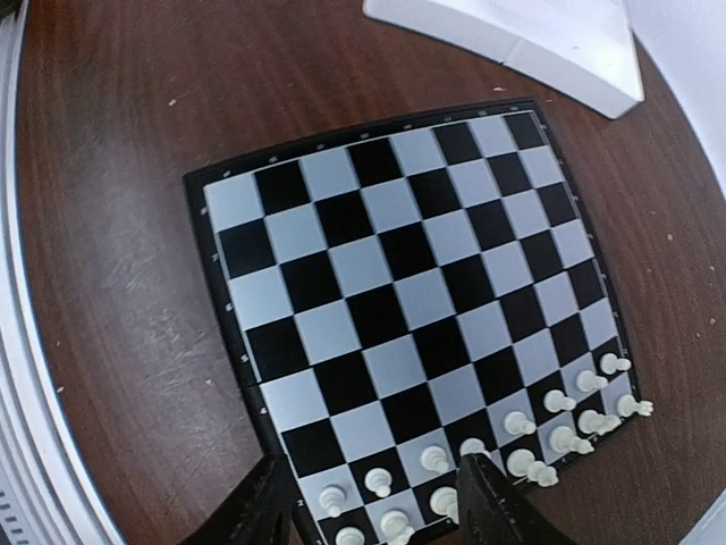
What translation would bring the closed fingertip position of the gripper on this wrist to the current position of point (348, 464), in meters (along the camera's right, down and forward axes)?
(-0.014, 0.063, 0.120)

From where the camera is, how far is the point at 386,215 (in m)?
0.242

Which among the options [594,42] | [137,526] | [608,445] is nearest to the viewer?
[137,526]

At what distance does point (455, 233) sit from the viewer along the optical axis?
24.6cm

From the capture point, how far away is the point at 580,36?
31.1 cm

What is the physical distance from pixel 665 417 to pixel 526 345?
0.640 feet

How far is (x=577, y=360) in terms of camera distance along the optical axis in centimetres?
24.5

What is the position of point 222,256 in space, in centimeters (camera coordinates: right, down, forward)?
(-8.8, -0.8, 22.3)

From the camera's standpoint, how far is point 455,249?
244mm

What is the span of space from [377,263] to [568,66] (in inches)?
9.60

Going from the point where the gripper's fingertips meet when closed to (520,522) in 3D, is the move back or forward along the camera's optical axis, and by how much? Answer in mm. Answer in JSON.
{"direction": "back", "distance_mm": 33}

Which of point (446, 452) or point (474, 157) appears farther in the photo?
point (474, 157)

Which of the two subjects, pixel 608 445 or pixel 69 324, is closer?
pixel 69 324

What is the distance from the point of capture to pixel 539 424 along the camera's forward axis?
0.232m

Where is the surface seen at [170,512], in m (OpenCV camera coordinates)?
(-0.135, 0.166, 0.203)

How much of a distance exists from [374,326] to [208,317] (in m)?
0.106

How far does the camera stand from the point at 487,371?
234 mm

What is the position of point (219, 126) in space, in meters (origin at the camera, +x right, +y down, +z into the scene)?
(-0.108, -0.104, 0.253)

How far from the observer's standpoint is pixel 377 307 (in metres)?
0.231

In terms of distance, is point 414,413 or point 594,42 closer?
point 414,413

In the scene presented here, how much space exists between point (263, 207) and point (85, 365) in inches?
6.65

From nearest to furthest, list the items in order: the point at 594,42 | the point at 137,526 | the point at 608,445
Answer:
1. the point at 137,526
2. the point at 608,445
3. the point at 594,42

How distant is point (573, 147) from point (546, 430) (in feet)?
0.776

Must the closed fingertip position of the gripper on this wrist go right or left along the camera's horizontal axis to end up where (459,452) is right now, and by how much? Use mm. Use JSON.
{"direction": "right", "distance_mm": 57}

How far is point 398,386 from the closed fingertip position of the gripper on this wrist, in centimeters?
13.5

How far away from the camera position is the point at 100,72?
24.7 cm

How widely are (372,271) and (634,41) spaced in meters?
0.465
